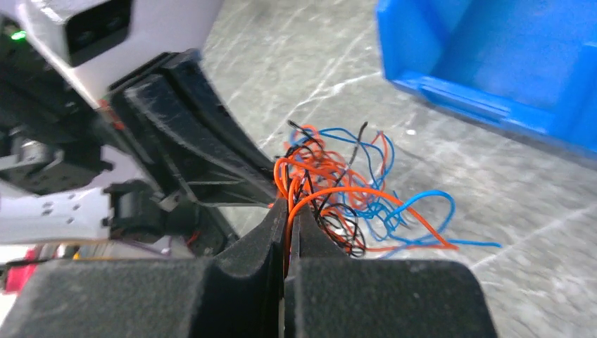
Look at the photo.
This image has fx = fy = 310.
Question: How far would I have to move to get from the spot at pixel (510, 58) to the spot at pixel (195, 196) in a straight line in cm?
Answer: 29.9 cm

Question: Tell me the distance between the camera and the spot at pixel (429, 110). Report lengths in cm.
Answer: 31.7 cm

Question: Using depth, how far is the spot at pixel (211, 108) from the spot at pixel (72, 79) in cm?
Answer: 7.8 cm

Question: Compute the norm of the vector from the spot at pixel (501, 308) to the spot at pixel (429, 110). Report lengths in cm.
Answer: 19.1 cm

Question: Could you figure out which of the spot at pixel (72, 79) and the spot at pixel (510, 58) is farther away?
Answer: The spot at pixel (510, 58)

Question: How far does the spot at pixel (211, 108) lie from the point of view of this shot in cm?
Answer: 20.4 cm

